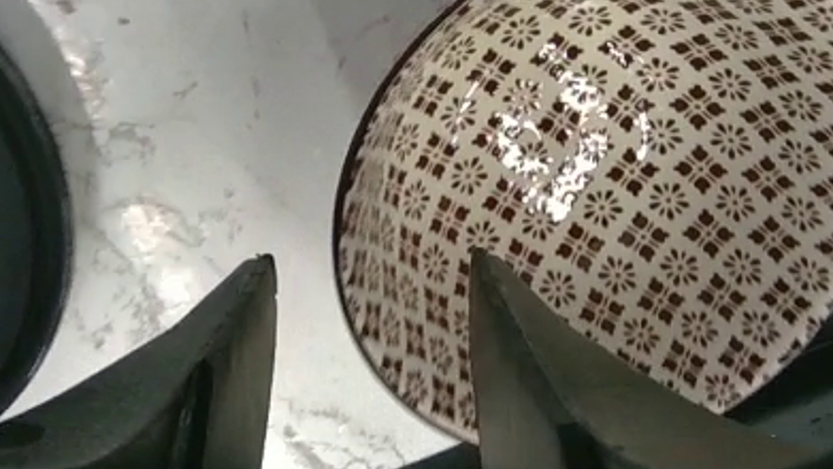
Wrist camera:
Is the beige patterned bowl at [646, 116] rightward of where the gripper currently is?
yes
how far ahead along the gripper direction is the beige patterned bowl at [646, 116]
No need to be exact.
6 centimeters
